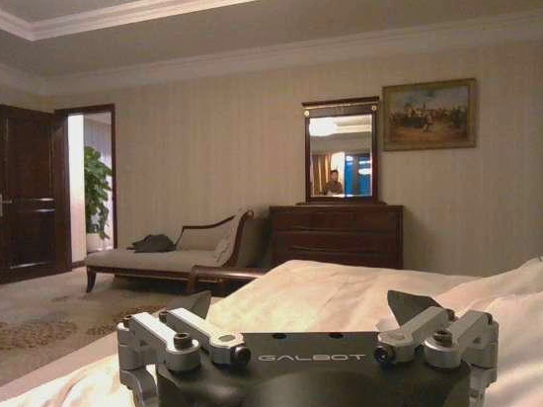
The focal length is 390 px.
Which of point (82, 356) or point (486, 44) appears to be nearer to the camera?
point (82, 356)

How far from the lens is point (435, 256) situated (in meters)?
3.436

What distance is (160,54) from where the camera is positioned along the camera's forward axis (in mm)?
4031

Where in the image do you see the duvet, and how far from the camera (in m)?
(307, 284), 1.445 m

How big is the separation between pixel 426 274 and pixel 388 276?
7.89 inches

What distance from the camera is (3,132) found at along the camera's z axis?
163.07 inches

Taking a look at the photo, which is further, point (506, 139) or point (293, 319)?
point (506, 139)

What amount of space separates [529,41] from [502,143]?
33.47 inches

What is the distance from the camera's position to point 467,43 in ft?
10.872

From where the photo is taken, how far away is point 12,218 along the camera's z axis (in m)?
4.220

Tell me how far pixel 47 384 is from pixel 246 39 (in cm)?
350.1

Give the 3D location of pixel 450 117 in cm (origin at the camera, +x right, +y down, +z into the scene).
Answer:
(156.4, -75.5, 336.8)

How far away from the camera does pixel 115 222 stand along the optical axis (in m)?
4.481

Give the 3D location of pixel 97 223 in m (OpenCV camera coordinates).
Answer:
(-2.347, 0.273, 5.257)

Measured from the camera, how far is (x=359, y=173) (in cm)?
361.0

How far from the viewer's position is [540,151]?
315.4cm

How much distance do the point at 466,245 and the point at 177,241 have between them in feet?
9.325

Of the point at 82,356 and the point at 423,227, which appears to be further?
the point at 423,227
